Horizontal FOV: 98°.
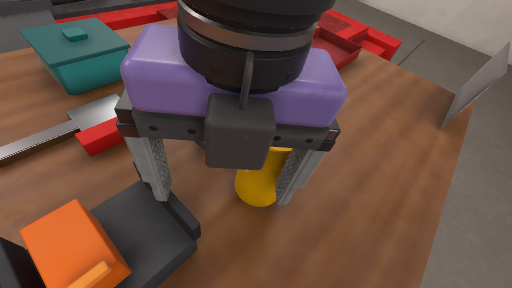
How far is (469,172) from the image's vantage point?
1753mm

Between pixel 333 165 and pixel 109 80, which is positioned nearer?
pixel 333 165

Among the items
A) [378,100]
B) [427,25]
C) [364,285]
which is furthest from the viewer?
[427,25]

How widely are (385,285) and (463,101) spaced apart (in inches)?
17.57

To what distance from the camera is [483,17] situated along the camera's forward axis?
135.05 inches

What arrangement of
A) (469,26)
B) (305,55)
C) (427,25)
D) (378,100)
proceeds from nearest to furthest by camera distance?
(305,55) < (378,100) < (469,26) < (427,25)

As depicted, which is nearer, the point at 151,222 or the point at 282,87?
the point at 282,87

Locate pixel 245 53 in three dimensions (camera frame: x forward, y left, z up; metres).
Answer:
(0.085, 0.004, 0.035)

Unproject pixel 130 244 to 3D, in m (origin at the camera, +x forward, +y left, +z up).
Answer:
(0.220, 0.124, -0.100)

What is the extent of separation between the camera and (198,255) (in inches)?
10.40

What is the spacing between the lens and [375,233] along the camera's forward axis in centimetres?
31.9

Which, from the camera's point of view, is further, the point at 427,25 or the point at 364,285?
the point at 427,25

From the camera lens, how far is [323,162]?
388 millimetres

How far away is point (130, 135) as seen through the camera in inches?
5.55

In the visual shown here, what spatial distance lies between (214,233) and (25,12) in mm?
1711

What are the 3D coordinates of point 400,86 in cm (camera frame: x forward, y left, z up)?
(60.7, -39.5, 15.7)

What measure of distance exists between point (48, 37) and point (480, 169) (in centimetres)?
261.9

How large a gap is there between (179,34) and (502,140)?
3114 millimetres

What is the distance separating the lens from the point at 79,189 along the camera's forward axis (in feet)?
0.955

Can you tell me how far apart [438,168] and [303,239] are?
324mm

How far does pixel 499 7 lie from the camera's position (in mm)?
3279

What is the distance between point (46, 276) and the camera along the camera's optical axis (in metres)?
0.155

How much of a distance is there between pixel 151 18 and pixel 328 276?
2.467m
